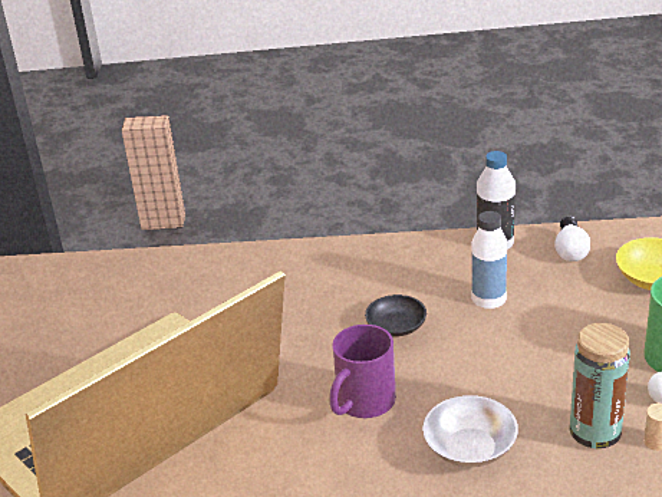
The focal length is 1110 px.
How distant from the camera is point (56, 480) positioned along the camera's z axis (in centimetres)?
120.4

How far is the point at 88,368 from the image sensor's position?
4.818 feet

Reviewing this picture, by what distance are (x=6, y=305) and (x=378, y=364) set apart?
597 mm

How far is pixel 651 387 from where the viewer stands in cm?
133.2

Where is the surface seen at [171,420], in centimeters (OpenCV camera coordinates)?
(-18.2, 19.7, 129.2)

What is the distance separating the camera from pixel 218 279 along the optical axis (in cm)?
163.2

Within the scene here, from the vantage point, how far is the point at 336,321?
1530 mm

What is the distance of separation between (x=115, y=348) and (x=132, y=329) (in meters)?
0.056

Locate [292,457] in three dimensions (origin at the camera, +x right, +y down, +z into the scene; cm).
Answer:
(-4.5, 24.7, 132.2)

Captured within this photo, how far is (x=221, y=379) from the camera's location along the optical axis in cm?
131.8

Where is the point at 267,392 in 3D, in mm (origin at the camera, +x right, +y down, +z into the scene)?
(-79, 182, 1412)

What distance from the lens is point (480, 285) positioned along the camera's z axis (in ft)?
4.957

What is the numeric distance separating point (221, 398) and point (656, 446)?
1.701ft

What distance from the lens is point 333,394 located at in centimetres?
131.4

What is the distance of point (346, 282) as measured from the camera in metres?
1.603
